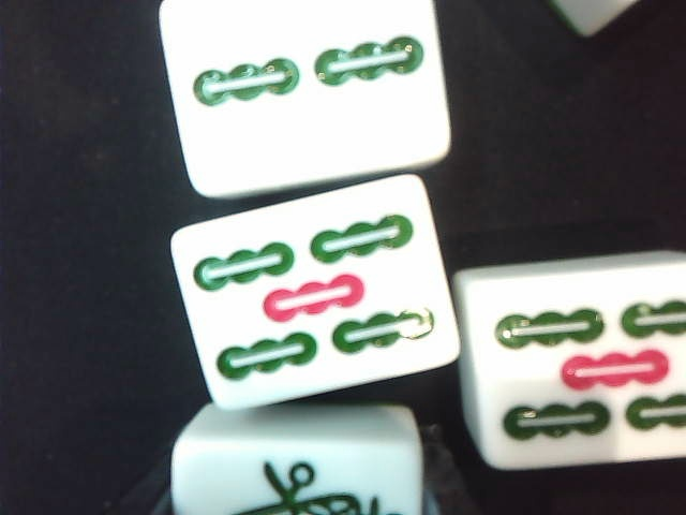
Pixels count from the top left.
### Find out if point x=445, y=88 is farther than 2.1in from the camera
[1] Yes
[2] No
1

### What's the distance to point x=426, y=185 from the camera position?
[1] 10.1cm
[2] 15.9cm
1

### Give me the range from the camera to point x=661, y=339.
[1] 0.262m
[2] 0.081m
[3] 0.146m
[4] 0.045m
2

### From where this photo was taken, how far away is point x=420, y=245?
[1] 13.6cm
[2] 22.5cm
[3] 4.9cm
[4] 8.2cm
4

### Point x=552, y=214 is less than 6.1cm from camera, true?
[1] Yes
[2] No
2

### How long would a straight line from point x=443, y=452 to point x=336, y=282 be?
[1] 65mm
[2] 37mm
2

